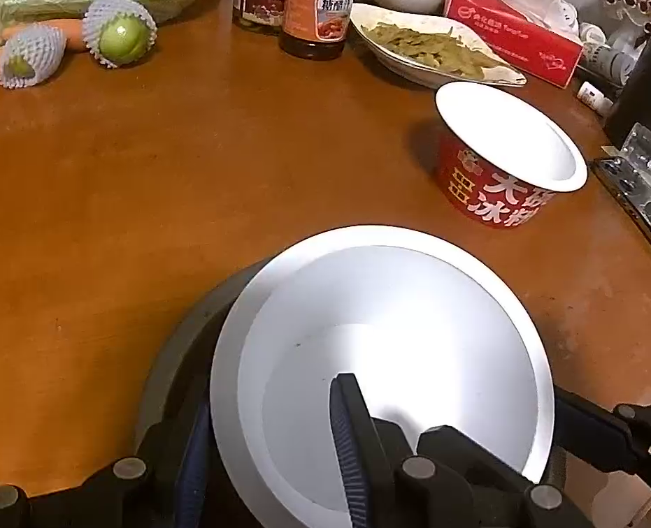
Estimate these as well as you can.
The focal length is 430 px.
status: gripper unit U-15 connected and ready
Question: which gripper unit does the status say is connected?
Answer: unit U-15

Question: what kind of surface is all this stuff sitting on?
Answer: a brown wooden tabletop

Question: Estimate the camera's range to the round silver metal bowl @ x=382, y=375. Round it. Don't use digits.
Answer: Sixteen centimetres

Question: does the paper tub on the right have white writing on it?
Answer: yes, it does

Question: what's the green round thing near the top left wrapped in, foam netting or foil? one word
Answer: netting

